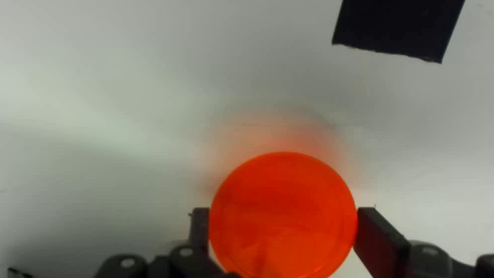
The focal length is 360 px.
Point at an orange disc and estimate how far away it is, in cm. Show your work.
Location: (283, 219)
Endpoints: (225, 178), (340, 265)
Size in pixels = sqrt((340 - 225)**2 + (265 - 178)**2) = 144 px
True size ~ 6.3 cm
Depth = focal length * true size / size in pixels = 360 * 6.3 / 144 = 15.8 cm
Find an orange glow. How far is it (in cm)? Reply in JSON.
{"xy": [280, 130], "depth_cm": 18.2}
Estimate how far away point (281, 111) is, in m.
0.18
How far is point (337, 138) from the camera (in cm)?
18.1
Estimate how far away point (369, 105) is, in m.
0.17
